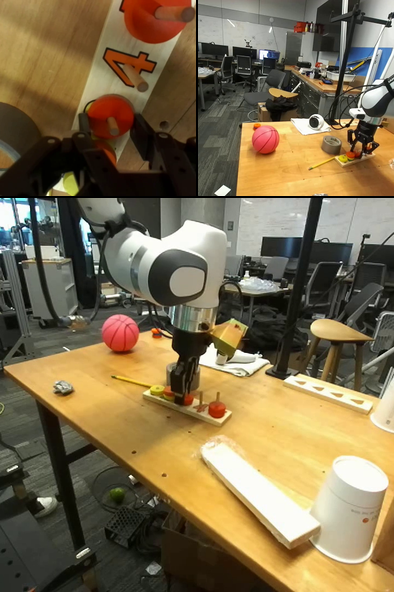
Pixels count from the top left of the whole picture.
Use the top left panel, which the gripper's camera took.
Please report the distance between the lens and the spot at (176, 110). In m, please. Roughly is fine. 0.19 m
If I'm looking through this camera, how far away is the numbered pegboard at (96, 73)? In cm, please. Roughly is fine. 17 cm
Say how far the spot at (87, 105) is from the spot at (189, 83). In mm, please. 89 mm
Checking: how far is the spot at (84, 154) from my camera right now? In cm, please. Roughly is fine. 10 cm
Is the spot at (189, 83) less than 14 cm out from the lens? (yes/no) no
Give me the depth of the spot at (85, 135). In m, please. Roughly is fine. 0.13 m
